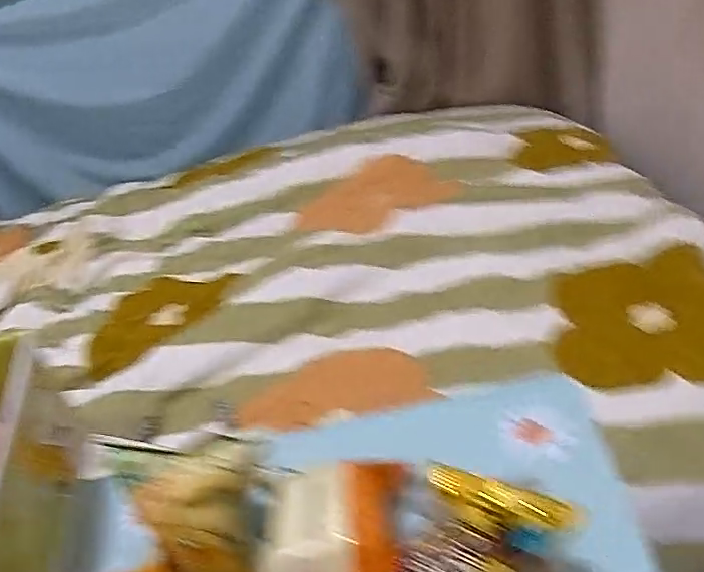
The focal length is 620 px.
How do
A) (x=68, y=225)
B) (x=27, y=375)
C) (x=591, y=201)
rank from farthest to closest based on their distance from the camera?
1. (x=68, y=225)
2. (x=591, y=201)
3. (x=27, y=375)

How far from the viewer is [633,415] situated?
628 mm

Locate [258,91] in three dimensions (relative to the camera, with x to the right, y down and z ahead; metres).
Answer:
(-0.253, -0.531, 1.597)

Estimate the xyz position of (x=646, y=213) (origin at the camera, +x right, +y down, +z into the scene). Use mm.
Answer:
(462, -136, 908)

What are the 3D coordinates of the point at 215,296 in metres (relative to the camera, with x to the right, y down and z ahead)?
(-0.212, 0.011, 0.945)

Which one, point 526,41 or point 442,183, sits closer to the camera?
point 442,183

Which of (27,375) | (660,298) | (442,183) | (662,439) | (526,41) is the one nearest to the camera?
(27,375)

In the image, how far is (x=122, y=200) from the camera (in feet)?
4.142

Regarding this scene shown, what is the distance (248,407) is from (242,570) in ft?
1.397

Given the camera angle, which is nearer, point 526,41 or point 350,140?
point 350,140

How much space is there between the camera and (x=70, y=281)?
1.090 m

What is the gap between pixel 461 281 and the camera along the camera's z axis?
87.6 cm

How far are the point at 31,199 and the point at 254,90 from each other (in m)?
0.697

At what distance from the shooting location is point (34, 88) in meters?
1.450

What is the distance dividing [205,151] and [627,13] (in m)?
1.119

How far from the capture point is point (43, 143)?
1.538 metres

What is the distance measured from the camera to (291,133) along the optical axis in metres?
1.674

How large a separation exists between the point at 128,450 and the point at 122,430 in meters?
0.439

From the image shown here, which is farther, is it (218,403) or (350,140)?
(350,140)

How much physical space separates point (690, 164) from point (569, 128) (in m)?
0.269

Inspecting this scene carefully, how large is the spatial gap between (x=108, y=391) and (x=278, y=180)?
551 millimetres

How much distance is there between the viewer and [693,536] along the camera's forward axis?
0.566m

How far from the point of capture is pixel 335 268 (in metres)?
0.931
